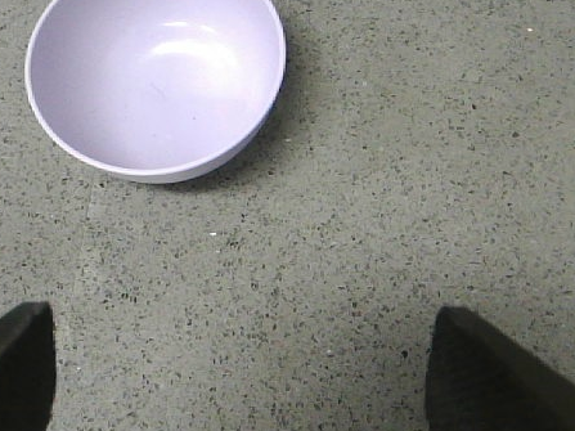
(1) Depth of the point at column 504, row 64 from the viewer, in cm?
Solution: 38.0
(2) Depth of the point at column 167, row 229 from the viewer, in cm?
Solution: 34.7
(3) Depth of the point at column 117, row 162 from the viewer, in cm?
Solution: 32.5
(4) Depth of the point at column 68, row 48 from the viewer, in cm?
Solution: 34.2
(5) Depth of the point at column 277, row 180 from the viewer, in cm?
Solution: 35.6
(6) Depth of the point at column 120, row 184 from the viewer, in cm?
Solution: 35.6
